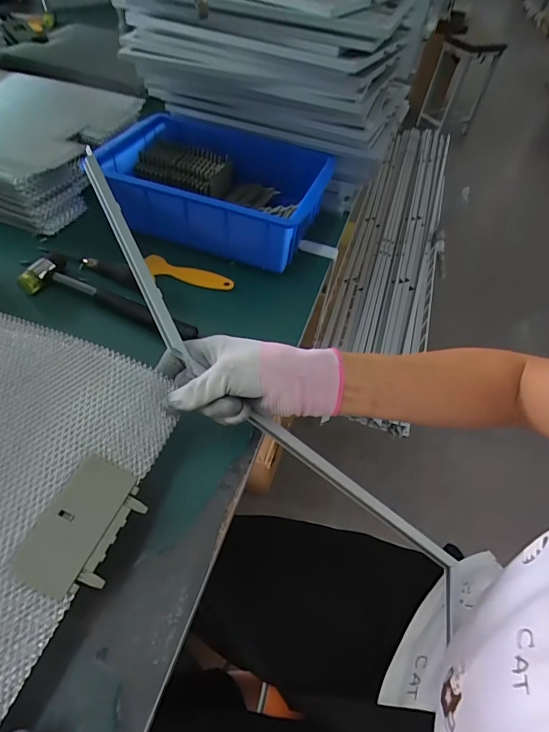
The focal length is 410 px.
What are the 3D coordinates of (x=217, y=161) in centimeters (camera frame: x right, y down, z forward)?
(-8.6, -30.8, 62.5)

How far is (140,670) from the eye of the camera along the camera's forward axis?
281 mm

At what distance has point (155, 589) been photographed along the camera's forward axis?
311mm

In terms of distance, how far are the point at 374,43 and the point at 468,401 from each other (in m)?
0.406

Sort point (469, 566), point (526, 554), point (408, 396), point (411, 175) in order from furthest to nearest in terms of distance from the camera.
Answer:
point (411, 175) > point (469, 566) > point (408, 396) > point (526, 554)

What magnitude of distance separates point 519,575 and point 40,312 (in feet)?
1.730

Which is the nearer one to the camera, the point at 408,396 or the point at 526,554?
the point at 526,554

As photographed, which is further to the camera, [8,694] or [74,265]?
[74,265]

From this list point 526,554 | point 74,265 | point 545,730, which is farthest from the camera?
point 74,265

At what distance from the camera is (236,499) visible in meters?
0.365

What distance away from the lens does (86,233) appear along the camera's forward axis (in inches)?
22.96

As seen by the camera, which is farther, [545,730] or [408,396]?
[408,396]

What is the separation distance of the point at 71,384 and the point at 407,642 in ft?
1.272

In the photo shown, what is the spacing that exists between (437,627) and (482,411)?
208 millimetres

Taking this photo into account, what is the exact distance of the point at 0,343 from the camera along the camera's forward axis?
13.79 inches

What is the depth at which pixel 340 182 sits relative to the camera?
641mm

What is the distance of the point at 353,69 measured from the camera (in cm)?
46.8

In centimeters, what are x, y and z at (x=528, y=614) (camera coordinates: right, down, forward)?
(16.1, 15.8, 26.2)

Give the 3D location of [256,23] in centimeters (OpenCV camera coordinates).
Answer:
(-2.3, -43.3, 52.3)

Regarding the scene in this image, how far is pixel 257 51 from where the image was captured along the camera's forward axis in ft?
1.738

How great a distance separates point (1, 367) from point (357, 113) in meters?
0.498

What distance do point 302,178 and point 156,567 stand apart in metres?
0.569

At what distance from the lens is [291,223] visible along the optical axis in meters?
0.483
